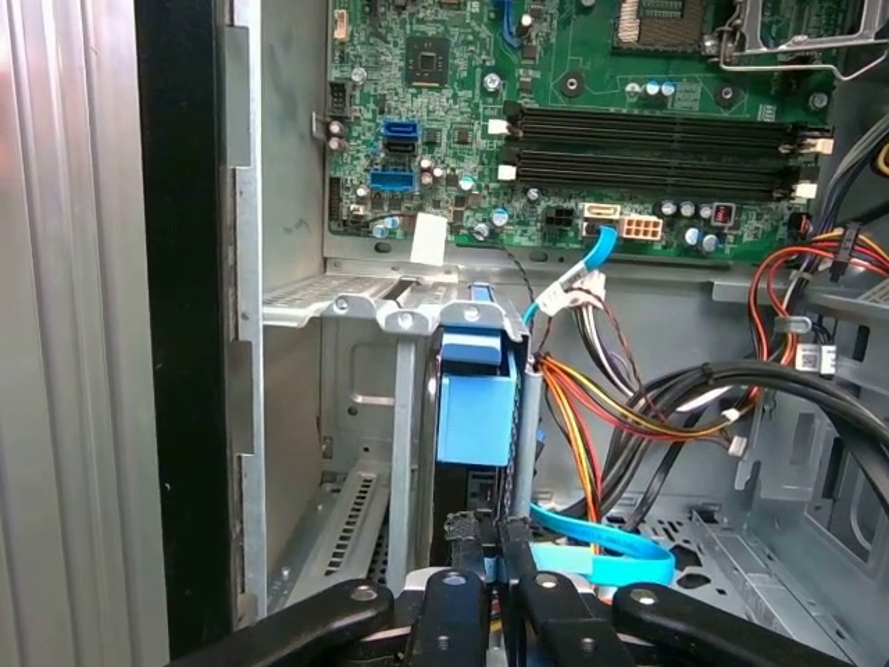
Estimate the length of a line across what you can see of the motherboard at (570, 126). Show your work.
True size ≈ 23.9 cm
Edges: (326, 121), (828, 133)
Size in pixels = √((828 − 326)² + (133 − 121)²) = 502 px
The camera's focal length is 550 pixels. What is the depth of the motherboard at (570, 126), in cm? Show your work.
Depth = focal length × true size ÷ size in pixels = 550 × 23.9 ÷ 502 = 26.2 cm
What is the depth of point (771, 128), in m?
0.27
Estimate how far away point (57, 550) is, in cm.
35.7
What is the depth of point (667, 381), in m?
0.26
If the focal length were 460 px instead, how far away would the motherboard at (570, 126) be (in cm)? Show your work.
Depth = focal length × true size ÷ size in pixels = 460 × 23.9 ÷ 502 = 21.9 cm
